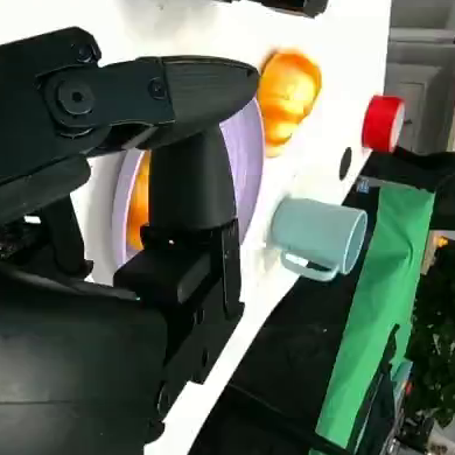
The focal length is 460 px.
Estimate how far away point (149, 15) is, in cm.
29.4
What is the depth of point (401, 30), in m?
2.246
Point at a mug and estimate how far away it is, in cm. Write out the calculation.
Location: (319, 232)
Endpoints: (271, 231), (361, 249)
Apparent size = √((361 − 271)² + (249 − 231)²) = 92 px
True size ≈ 11.1 cm
Distance = focal length × true size / apparent size = 460 × 11.1 / 92 = 55.5 cm
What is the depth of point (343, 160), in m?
0.745
